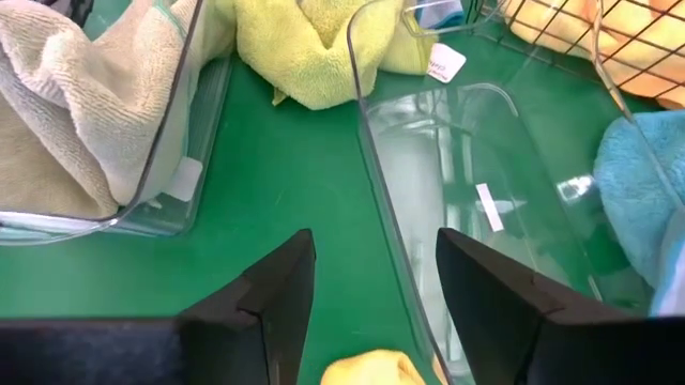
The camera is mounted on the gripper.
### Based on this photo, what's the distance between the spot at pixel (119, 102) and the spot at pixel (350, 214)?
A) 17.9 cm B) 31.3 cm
A

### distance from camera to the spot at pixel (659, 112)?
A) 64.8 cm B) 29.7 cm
B

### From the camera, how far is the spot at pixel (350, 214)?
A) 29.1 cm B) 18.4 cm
A

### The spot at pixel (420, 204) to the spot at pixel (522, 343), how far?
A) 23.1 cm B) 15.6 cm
A

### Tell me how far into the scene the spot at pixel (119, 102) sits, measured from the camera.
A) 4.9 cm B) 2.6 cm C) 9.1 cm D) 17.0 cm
D

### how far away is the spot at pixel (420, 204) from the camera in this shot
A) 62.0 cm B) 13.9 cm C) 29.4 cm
C

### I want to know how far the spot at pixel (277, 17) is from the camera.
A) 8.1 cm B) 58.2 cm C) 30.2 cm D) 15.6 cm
C

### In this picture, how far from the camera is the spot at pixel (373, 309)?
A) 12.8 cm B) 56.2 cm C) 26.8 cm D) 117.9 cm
C

